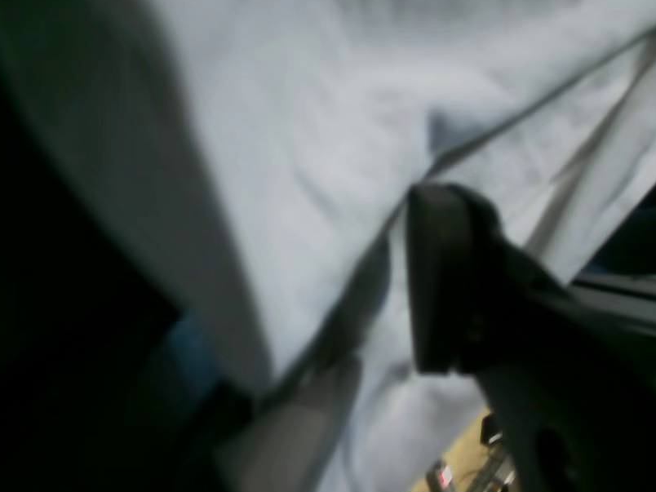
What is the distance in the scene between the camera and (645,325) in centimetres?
28.0

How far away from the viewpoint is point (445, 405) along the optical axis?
14.6cm

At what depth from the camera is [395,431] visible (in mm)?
134

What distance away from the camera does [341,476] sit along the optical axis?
0.376 feet

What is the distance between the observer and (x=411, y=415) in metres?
0.14

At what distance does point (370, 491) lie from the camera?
0.12 m

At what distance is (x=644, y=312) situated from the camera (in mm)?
287

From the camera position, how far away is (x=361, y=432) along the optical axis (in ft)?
0.41
